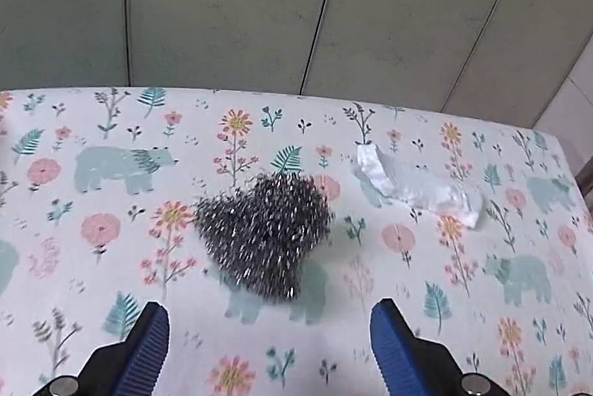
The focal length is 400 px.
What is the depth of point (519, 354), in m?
0.204
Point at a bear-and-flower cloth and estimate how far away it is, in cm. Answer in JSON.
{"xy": [49, 221], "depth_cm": 20.3}
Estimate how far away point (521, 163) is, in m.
0.311
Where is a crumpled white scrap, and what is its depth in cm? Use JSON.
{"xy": [412, 185], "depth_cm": 25.4}
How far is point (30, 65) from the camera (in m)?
0.750
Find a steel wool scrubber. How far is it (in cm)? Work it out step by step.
Pixel: (263, 234)
Endpoints: (232, 280), (284, 172)
Span in the image = √((284 − 232)² + (280 − 172)²) = 120 px
Physical span ≈ 5.8 cm
Depth = focal length × physical span / span in the image = 400 × 5.8 / 120 = 19.3 cm
